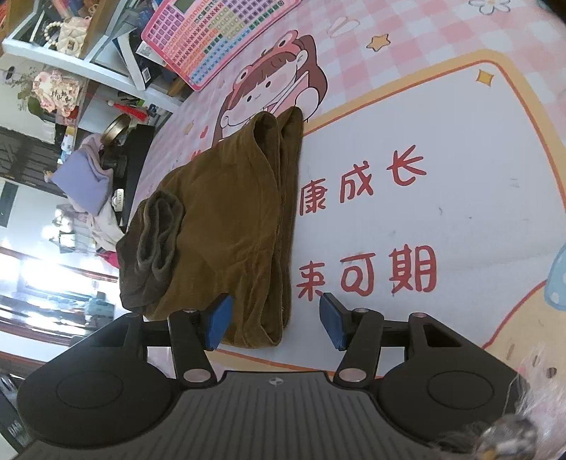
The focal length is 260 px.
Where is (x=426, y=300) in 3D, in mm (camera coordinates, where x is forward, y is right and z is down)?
(120, 80, 34)

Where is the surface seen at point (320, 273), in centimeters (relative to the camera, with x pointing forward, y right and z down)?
(17.7, 3.2, 2.5)

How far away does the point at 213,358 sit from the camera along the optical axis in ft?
0.78

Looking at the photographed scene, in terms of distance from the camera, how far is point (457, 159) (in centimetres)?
12.1

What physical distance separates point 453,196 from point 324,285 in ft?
0.33

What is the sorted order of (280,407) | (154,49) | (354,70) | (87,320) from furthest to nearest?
(87,320), (154,49), (354,70), (280,407)

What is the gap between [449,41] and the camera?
12.8 cm

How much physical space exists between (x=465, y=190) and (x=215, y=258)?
210 mm

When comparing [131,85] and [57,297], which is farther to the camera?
[57,297]

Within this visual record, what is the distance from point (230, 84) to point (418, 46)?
0.33 m

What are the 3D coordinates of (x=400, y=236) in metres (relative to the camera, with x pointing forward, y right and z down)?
(0.141, 0.073, 0.001)

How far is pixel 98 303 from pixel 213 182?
3253 millimetres

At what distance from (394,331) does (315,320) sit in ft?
0.29

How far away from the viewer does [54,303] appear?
81.87 inches

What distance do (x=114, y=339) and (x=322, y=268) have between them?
136 mm

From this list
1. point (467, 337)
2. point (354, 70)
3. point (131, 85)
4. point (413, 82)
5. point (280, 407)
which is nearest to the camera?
point (280, 407)

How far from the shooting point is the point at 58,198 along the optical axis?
207.2cm

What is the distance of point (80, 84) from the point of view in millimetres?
506

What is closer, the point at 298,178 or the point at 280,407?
the point at 280,407

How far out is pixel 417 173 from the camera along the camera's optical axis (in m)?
0.14

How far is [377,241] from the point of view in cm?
15.1

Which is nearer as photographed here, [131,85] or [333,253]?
[333,253]

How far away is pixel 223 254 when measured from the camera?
237 mm
